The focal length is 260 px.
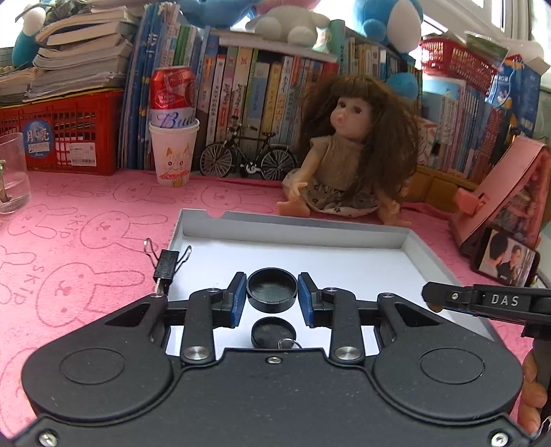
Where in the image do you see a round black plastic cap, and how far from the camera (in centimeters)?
[272,288], 15.9 centimeters

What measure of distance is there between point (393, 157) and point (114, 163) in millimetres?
451

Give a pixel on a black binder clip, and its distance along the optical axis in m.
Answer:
(167,263), 0.181 m

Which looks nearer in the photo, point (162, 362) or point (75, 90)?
point (162, 362)

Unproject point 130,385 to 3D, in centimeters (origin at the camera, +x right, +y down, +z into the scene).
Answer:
(-3.3, 3.8, 4.2)

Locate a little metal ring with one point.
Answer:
[288, 343]

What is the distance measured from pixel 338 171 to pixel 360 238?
0.391 ft

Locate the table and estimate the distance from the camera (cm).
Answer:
[90, 220], 25.7 cm

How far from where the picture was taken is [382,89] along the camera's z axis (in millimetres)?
299

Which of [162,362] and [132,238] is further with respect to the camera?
[132,238]

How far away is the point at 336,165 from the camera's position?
1.241 ft

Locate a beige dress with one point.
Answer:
[348, 155]

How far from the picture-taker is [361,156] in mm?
359

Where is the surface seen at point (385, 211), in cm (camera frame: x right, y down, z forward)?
(17.0, -0.8, 36.7)

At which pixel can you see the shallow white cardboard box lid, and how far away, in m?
(344, 237), 0.308 m

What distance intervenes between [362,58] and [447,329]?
510 millimetres

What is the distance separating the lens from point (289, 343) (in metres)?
0.169

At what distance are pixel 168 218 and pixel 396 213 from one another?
1.035 ft

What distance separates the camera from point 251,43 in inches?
14.04

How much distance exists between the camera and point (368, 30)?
37.2cm

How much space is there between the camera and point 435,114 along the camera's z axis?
0.444 metres

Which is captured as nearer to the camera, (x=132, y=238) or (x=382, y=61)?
(x=132, y=238)

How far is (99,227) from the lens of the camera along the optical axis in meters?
0.251
